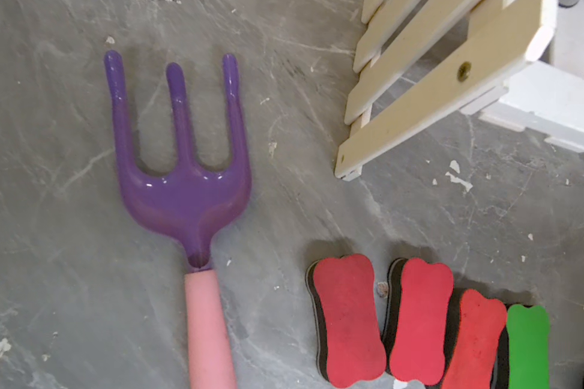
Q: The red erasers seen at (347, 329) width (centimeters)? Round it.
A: About 4 centimeters.
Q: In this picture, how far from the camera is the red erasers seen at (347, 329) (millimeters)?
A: About 238 millimeters.
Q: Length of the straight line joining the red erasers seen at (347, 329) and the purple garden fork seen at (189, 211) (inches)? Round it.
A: I'd say 4 inches.
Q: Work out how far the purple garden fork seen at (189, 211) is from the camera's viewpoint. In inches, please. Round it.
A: The camera is 9 inches from the purple garden fork seen at (189, 211).
